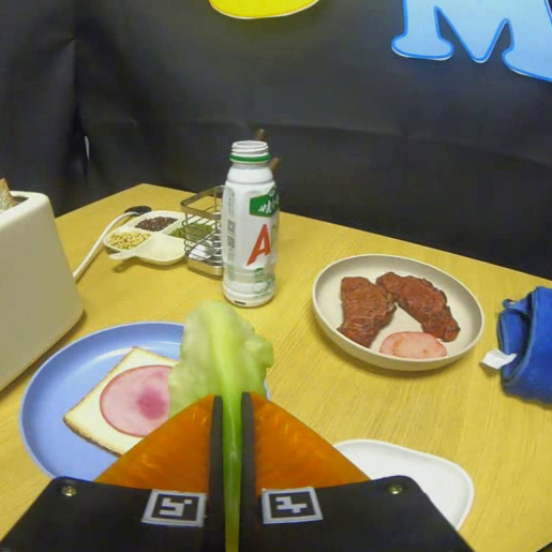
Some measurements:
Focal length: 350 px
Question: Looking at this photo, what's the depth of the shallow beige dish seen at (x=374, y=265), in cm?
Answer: Approximately 46.0 centimetres

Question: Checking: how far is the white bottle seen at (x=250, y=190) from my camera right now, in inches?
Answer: Approximately 13.6 inches

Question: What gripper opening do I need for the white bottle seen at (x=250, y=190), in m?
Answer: Approximately 0.059 metres

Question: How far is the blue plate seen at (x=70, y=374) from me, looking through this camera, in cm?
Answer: Approximately 29.6 centimetres

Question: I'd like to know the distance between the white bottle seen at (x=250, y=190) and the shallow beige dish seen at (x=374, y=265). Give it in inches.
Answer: Approximately 9.1 inches

